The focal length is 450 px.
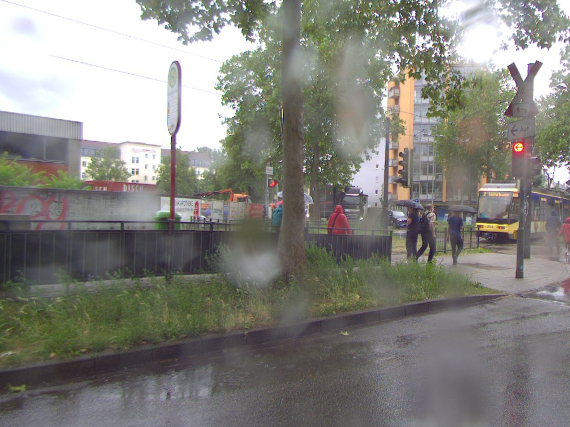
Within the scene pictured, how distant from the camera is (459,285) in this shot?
809cm

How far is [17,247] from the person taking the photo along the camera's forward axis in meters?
6.56

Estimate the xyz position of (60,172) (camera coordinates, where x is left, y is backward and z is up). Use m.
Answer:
(8.23, -18.01, 1.46)

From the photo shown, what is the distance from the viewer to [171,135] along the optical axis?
25.5 ft

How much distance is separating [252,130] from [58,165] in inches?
473

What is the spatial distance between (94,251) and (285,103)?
360 cm

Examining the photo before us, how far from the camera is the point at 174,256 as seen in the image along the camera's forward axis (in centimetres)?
779

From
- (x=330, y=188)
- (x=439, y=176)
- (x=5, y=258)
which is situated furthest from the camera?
(x=439, y=176)

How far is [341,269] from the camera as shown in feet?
24.5

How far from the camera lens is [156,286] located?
20.9 ft

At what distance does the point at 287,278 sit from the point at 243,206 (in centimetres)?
3166

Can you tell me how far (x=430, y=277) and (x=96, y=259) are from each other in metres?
5.84

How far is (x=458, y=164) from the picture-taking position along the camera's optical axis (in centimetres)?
5321

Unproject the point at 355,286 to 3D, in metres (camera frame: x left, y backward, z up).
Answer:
(-1.16, -7.24, -1.15)

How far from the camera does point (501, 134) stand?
10.2 metres

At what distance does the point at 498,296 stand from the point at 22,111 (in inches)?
825

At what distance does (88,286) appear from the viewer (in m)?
6.25

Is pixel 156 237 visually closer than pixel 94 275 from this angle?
No

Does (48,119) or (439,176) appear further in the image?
(439,176)

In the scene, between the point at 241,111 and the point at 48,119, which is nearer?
the point at 48,119

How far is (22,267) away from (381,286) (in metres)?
5.26

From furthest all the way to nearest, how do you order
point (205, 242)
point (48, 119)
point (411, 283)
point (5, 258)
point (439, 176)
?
point (439, 176), point (48, 119), point (205, 242), point (411, 283), point (5, 258)

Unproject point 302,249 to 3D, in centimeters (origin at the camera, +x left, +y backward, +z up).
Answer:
(-32, -763, -58)
